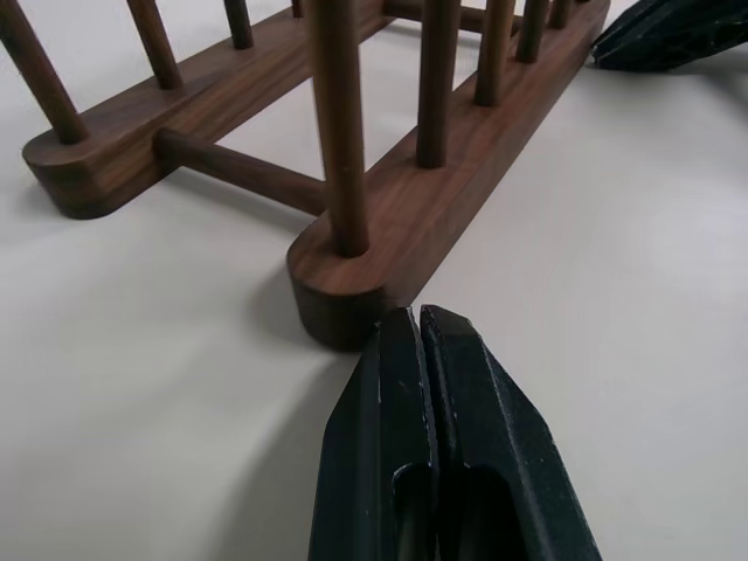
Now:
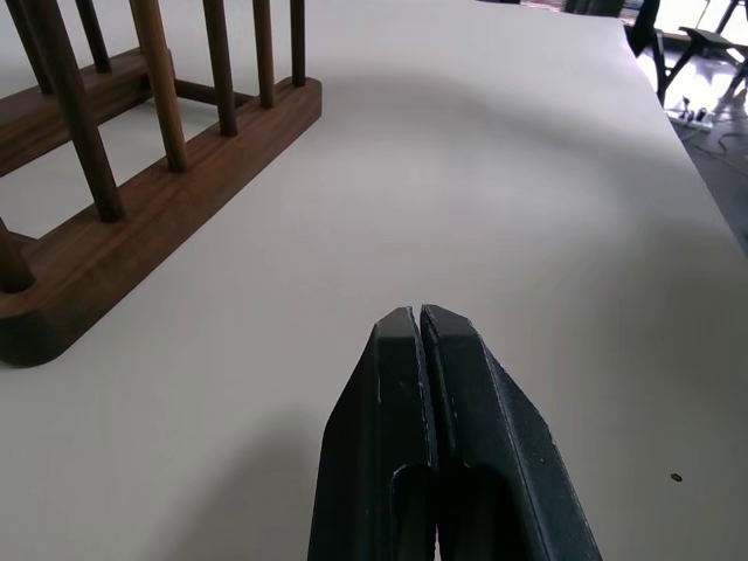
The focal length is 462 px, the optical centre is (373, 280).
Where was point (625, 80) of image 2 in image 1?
out of view
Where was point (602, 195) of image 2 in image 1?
out of view
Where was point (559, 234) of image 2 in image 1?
out of view
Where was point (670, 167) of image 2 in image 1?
out of view
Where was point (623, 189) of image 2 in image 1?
out of view
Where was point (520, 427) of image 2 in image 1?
on the gripper
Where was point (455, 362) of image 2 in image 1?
on the gripper
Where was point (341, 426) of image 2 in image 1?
on the gripper
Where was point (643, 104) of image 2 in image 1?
out of view
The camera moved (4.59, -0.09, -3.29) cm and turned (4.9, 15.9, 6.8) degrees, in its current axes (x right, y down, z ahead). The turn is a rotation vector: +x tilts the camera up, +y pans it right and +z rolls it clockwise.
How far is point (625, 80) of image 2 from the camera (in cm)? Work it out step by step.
In image 1: out of view, so can't triangulate
Depth by eye ≈ 39.7 cm
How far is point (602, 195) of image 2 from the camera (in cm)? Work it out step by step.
In image 1: out of view, so can't triangulate
Depth by eye ≈ 24.7 cm
